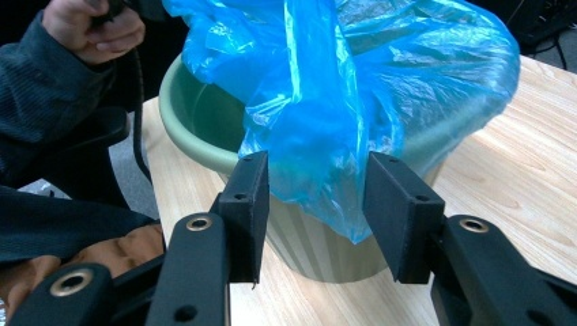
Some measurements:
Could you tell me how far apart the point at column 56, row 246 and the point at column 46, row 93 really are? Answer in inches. about 8.1 inches
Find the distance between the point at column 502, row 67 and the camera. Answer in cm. about 16.3 centimeters
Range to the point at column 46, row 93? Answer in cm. about 34.7 centimeters
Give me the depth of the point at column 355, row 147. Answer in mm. about 115 millimeters
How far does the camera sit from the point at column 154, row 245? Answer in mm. about 431 millimeters
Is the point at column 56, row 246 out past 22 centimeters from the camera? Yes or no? yes
